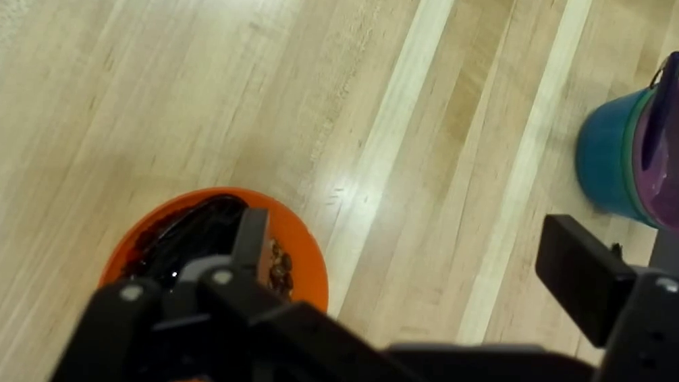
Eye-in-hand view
Relative to the surface at (x=565, y=263), the purple utensil at (x=662, y=111) is further back by 9.0 in.
As for the surface at (x=588, y=165) and the orange bowl at (x=308, y=256), the farther away is the surface at (x=588, y=165).
Comparing the surface at (x=573, y=239) with the surface at (x=450, y=369), the object at greater depth is the surface at (x=573, y=239).
The z-distance from the camera to the surface at (x=65, y=220) is 10.0 in.
For the surface at (x=149, y=282) versus the surface at (x=508, y=57), closer to the camera is the surface at (x=149, y=282).
